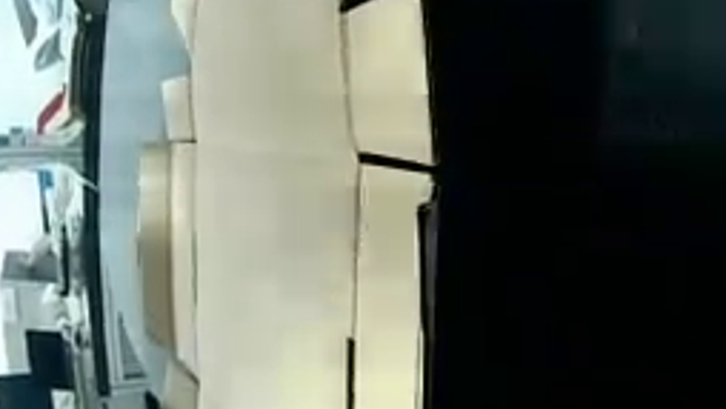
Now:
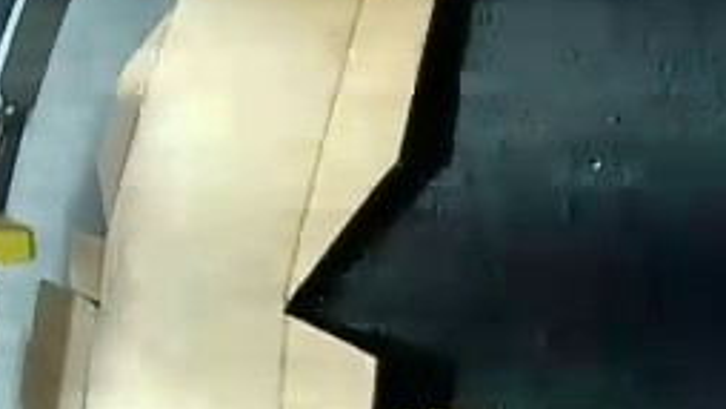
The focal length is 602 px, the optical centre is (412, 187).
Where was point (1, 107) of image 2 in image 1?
[79, 17]
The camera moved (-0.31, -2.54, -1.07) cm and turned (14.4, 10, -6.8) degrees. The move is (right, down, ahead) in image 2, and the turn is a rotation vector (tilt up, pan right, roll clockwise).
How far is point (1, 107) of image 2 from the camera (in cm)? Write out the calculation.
Match in image 1: (79, 17)
Lens distortion: too large to triangulate
Depth by eye ≈ 120.4 cm
